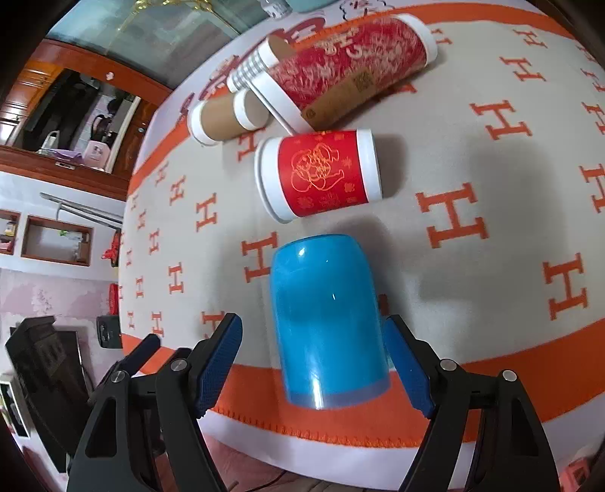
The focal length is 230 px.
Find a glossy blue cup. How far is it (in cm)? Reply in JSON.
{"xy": [326, 322], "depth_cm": 12.4}
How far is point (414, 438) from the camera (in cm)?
13.0
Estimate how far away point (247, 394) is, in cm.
21.1
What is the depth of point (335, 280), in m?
0.13
